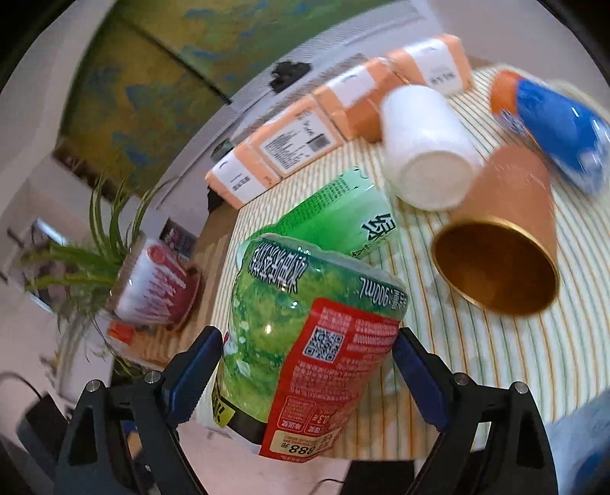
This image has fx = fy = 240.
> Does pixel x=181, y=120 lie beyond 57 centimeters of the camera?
yes
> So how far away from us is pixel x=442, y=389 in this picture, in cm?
6.3 centimeters
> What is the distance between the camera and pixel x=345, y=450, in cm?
11.6 centimeters
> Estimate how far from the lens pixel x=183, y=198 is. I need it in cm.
209.6 centimeters
